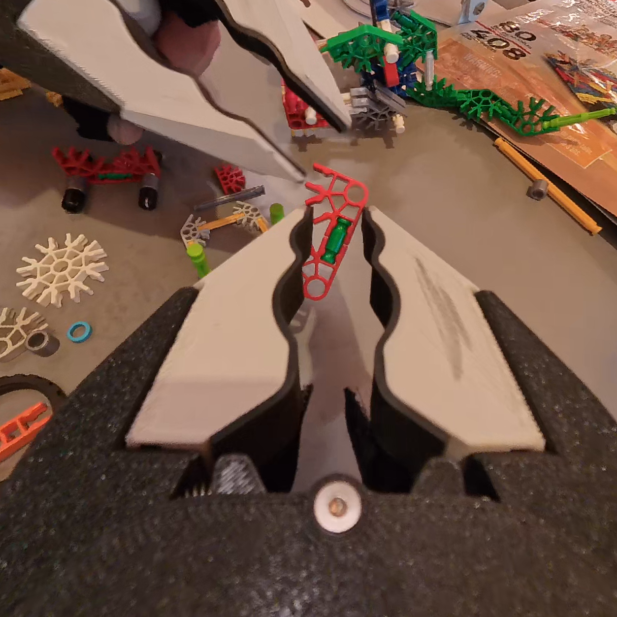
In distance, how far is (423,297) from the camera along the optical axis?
0.091 meters

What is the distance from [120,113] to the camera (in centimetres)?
13.1

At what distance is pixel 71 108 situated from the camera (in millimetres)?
165

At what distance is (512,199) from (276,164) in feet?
0.550

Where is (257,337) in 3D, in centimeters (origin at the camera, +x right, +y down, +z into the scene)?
(-1.0, 0.5, 8.5)

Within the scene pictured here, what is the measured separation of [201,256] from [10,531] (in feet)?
0.376

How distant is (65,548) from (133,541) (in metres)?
0.011

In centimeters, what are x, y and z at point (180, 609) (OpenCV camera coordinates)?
(-1.3, 3.1, 4.9)

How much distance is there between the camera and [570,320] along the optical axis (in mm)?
202

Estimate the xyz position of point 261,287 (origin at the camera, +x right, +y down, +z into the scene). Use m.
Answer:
(-0.011, -0.006, 0.096)

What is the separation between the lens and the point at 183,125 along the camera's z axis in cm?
13.1

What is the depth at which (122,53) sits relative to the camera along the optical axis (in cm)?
12.4

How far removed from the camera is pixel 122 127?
0.159 meters

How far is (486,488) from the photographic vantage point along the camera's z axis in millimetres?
63

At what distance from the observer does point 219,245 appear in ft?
0.704
